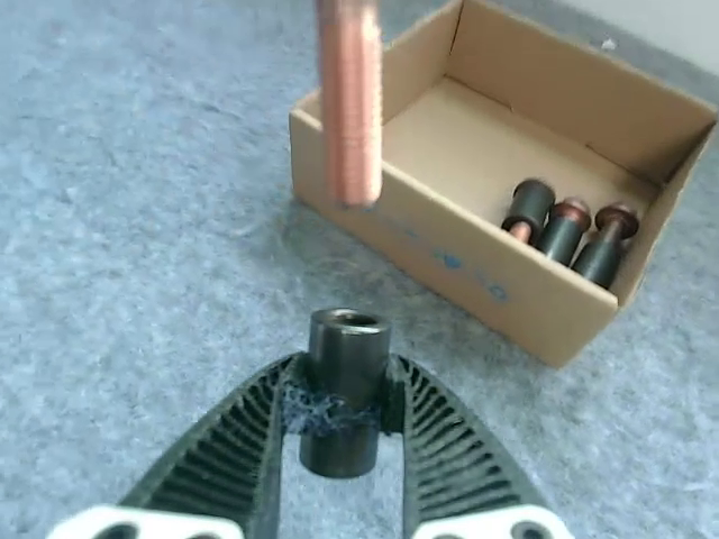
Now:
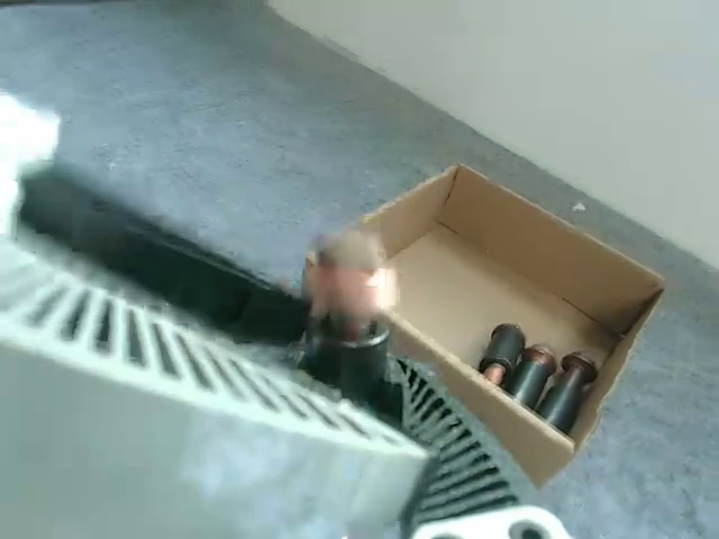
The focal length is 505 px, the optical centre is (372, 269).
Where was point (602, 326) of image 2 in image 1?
[639, 177]
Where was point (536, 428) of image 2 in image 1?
[572, 285]
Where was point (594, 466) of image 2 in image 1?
[636, 326]
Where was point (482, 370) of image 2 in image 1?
[507, 228]
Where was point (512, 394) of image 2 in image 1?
[543, 252]
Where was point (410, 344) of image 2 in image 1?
[420, 206]
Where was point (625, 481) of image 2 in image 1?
[671, 338]
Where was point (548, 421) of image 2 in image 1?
[586, 278]
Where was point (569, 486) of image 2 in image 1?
[608, 349]
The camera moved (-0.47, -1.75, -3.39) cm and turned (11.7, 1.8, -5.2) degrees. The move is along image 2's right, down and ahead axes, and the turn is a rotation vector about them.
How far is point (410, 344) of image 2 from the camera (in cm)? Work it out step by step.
Match in image 1: (420, 206)
Lens distortion: small
With the camera's turn undone = (420, 206) rotated by (-11.7, -1.8, 5.2) degrees = (405, 313)
Parallax in y = 313 - 344 = -31 px
Pixels from centre = 313 - 269 = 44 px
Depth = (focal length · move down - pixels from centre · move ahead) / parallax = (505 · (-1.75) - 44 · (-3.39)) / (-31) = (-883.75 - (-149.16)) / (-31) = -734.59 / (-31) = 23.7 cm
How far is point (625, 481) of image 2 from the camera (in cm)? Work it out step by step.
Match in image 1: (671, 338)
Lens distortion: small
With the camera's turn undone = (671, 338) rotated by (-11.7, -1.8, 5.2) degrees = (653, 473)
Parallax in x = 653 - 625 = 28 px
Pixels from centre = 653 - 372 = 281 px
Depth = (focal length · move right - pixels from centre · move ahead) / parallax = (505 · (-0.47) - 281 · (-3.39)) / 28 = (-237.35 - (-952.59)) / 28 = 715.24 / 28 = 25.5 cm
